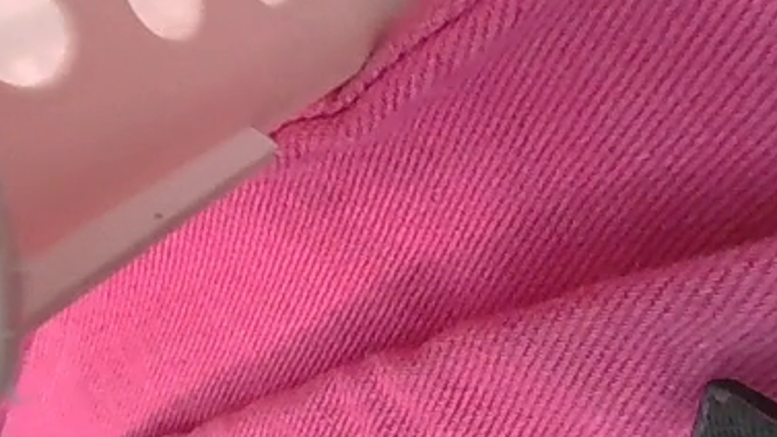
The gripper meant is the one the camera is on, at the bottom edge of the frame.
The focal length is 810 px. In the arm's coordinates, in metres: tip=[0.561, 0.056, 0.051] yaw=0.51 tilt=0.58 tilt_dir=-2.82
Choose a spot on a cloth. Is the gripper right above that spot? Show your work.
Cloth: at (563, 167)
Spot straight below the gripper: (441, 286)
Offset right in the picture: about 0.016 m
Offset up in the picture: about 0.023 m
Picture right, in the arm's axes = (cos(yaw), sin(yaw)) = (cos(0.51), sin(0.51)) = (0.873, 0.488)
Picture up, in the arm's axes = (-sin(yaw), cos(yaw)) = (-0.488, 0.873)
Move = offset right * picture right + offset up * picture up = 0.016 * (0.873, 0.488) + 0.023 * (-0.488, 0.873) = (0.003, 0.028) m
Target = tip + move = (0.561, 0.056) + (0.003, 0.028) = (0.564, 0.084) m
Length of the move = sqrt(0.003^2 + 0.028^2) = 0.028 m
Lined up (within 0.02 m)? 0.028 >= 0.02, so no
